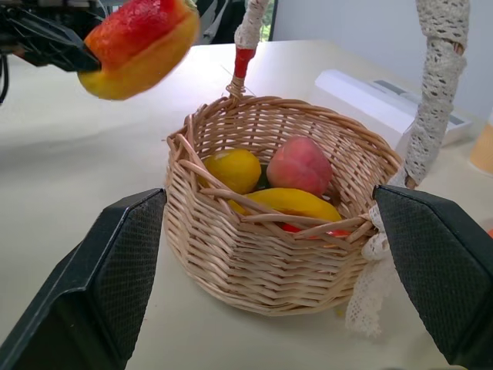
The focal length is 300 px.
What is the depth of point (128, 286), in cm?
6.8
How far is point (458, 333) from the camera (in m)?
0.063
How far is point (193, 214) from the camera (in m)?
0.199
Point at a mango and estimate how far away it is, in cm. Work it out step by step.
Pixel: (298, 166)
Edges: (273, 158), (332, 171)
Apparent size = sqrt((332 - 273)^2 + (171 - 158)^2) = 60 px
Physical size ≈ 6.2 cm
Depth = focal length * physical size / apparent size = 300 * 6.2 / 60 = 31.0 cm
